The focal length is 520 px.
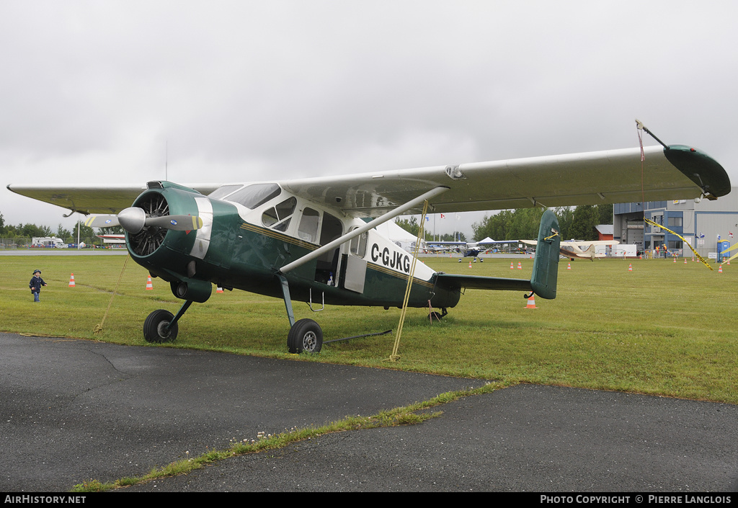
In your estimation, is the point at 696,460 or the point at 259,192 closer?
the point at 696,460

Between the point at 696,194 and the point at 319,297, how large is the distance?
21.0 ft

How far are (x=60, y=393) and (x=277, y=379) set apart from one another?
7.54ft

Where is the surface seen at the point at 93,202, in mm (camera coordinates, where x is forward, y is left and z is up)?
(12148, 6399, 1188)

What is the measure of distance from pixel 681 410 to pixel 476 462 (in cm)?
267

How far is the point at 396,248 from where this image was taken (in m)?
11.3

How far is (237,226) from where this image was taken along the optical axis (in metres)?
7.98

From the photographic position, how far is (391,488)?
3.18 m

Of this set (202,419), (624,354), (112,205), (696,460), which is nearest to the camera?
(696,460)

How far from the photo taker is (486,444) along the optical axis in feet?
13.2

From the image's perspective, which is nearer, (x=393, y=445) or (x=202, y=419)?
(x=393, y=445)

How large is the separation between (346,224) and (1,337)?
642 cm

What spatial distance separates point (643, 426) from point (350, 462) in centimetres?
267

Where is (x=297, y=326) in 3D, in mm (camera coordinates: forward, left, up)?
(8078, 1107, -1124)

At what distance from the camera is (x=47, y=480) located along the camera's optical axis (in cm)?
329

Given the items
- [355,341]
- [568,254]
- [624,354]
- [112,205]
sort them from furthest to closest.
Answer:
[568,254] > [112,205] > [355,341] > [624,354]

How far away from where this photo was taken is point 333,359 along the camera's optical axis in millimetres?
7566

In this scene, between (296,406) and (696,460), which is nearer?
(696,460)

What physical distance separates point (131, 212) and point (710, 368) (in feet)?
26.2

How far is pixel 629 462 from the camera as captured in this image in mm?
3674

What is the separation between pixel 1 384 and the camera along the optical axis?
234 inches

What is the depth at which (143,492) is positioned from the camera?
3109 millimetres

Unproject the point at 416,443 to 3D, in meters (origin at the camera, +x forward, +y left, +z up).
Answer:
(4.02, -0.37, -1.46)
